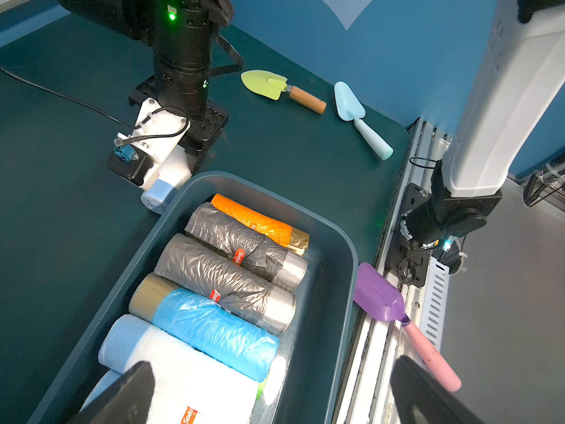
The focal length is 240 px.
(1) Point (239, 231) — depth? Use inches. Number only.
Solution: 11.0
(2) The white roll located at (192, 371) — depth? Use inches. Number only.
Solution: 8.1
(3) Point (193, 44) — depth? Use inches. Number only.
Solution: 9.0
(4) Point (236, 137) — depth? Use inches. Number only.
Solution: 17.7
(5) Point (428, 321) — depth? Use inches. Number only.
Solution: 15.3
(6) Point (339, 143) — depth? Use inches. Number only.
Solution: 20.5
